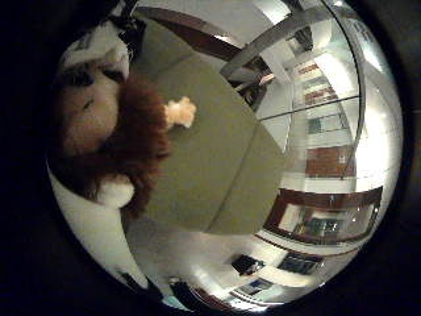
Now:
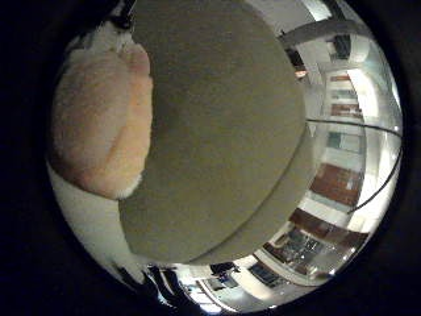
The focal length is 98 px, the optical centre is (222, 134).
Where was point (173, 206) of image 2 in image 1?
[200, 163]
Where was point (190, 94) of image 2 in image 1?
[200, 124]
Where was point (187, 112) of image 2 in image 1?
[200, 130]
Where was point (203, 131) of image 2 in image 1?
[206, 134]
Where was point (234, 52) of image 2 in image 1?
[210, 105]
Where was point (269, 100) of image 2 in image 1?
[227, 119]
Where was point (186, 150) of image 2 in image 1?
[202, 141]
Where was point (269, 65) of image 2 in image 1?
[224, 103]
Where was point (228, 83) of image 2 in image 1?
[210, 118]
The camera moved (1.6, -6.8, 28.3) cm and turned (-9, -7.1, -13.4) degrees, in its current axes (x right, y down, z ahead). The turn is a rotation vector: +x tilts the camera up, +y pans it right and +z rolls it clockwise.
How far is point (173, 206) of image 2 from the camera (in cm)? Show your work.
Match in image 1: (200, 163)
Lens distortion: too large to triangulate
Depth ~ 11.4 cm
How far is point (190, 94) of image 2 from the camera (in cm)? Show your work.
Match in image 1: (200, 124)
Lens distortion: small
Without the rotation = (200, 124) rotated by (9, 7.1, 13.4) degrees = (217, 105)
Disparity in x = 217 - 190 = 27 px
Pixels from centre = 217 - 222 = -5 px
Depth = (focal length * move right - pixels from centre * move ahead) / disparity = (98 * 1.6 - (-5) * 28.3) / 27 = (156.8 - (-141.5)) / 27 = 298.3 / 27 = 11.0 cm
